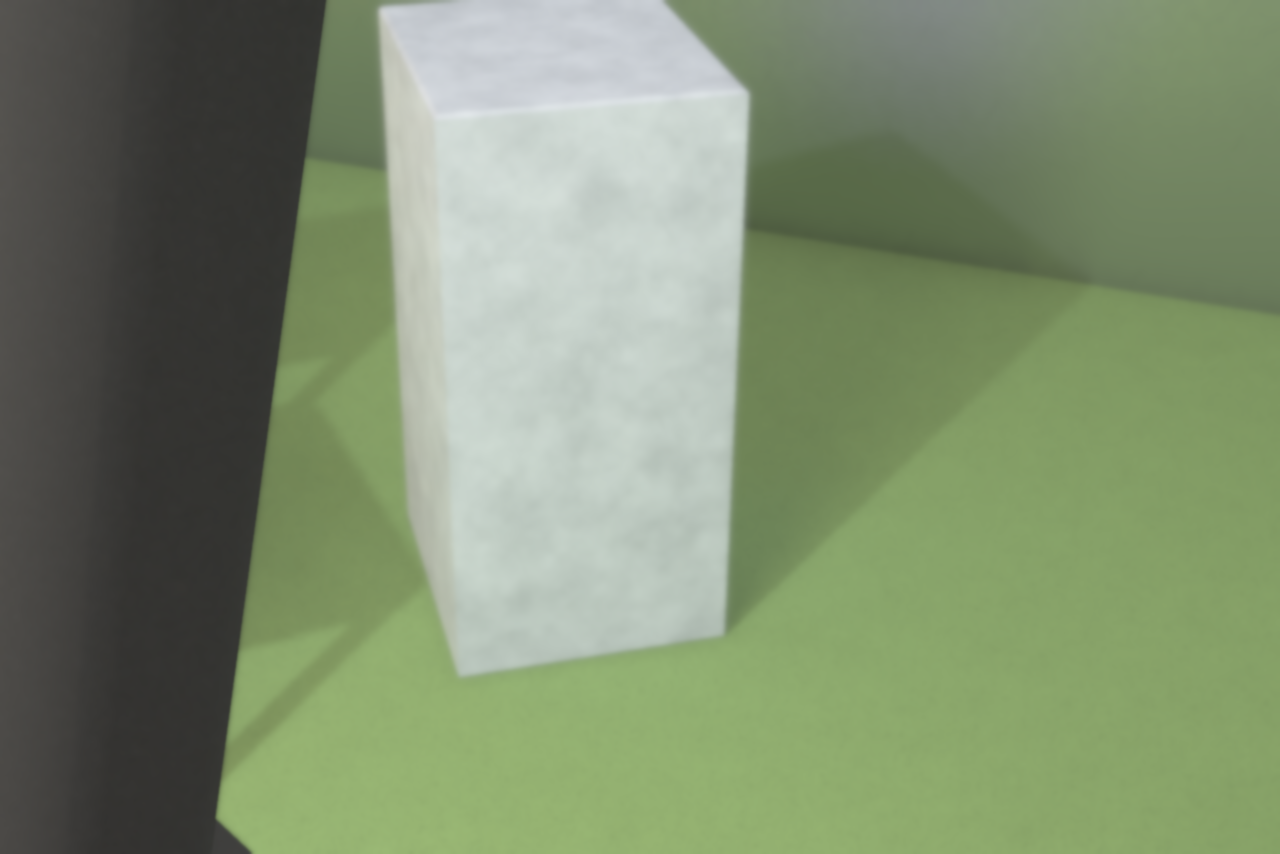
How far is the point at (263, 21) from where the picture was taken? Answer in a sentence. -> The distance from the camera to the point at (263, 21) is 10.1 inches.
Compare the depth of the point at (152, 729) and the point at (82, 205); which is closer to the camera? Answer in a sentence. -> Between the point at (152, 729) and the point at (82, 205), the one more in the foreground is the point at (82, 205).
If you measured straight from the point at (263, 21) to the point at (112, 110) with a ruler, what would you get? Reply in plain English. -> Straight-line distance, the point at (263, 21) to the point at (112, 110): 1.0 inches.
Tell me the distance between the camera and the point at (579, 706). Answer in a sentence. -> The photo places the point at (579, 706) at a depth of 80.7 inches.
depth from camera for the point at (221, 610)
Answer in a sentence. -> The camera sees the point at (221, 610) at a depth of 12.5 inches.
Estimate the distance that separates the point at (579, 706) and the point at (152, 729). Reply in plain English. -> Straight-line distance, the point at (579, 706) to the point at (152, 729): 68.9 inches.
